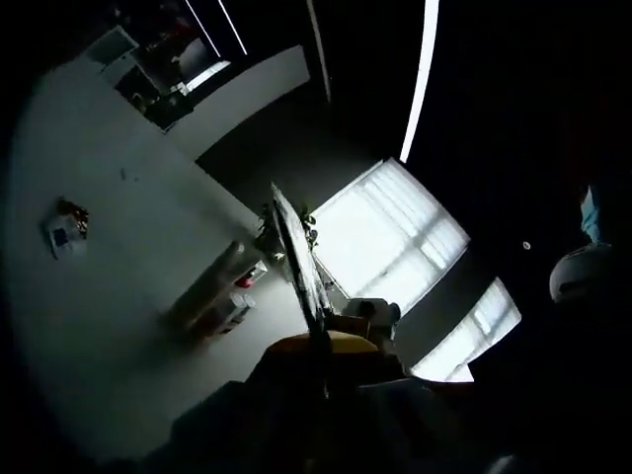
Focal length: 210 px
Input: the spot at (314, 108) further from lens than the spot at (423, 273)
[a] No
[b] Yes
Output: [b]
Input: Estimate the camera's range to the spot at (346, 247).
[a] 23.5 ft
[b] 14.2 ft
[c] 8.6 ft
Output: [c]
Input: Report the depth value at the spot at (186, 214).
[a] 7.9 ft
[b] 1.8 ft
[c] 2.9 ft
[d] 4.8 ft
Output: [b]
